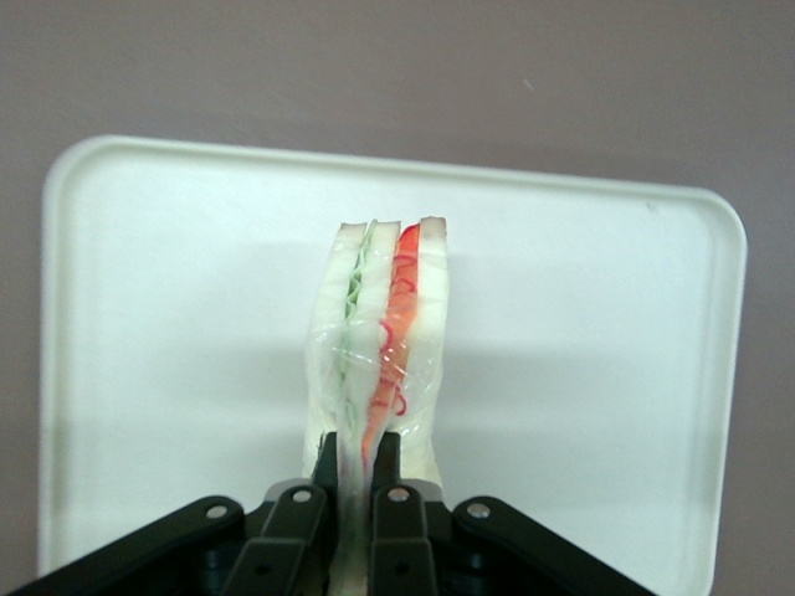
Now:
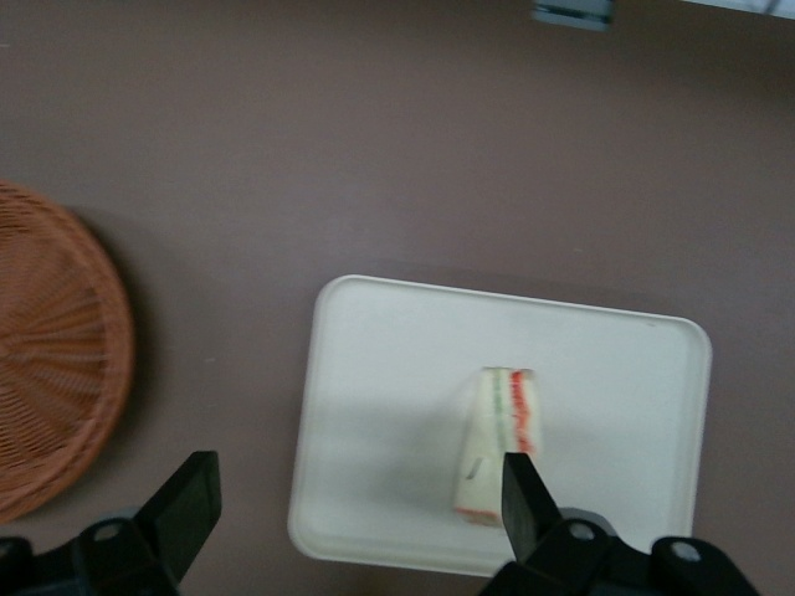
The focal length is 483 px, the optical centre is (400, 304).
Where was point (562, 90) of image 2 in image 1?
out of view
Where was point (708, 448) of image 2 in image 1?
[741, 400]
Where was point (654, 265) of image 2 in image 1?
[653, 103]
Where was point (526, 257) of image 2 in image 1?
[436, 95]
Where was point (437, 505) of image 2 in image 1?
hidden
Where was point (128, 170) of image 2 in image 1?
out of view
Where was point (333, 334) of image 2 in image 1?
[88, 251]
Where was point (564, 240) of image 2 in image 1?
[502, 62]
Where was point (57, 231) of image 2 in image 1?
out of view
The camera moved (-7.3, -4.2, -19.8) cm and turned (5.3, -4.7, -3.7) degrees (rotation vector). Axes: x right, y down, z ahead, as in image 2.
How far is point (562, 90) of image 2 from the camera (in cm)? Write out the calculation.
Match in image 1: out of view, so can't triangulate
Depth by eye ~ 47.2 cm
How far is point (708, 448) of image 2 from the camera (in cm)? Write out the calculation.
Match in image 1: (741, 400)
Lens distortion: small
Corrected for the turn = (741, 400) rotated by (-5.3, 4.7, 3.7) degrees = (805, 481)
Shift in x = 805 - 708 = 97 px
Pixels from centre = 805 - 400 = 405 px
Depth = (focal length * move right - pixels from centre * move ahead) / shift = (483 * (-7.3) - 405 * (-19.8)) / 97 = (-3525.9 - (-8019)) / 97 = 4493.1 / 97 = 46.3 cm
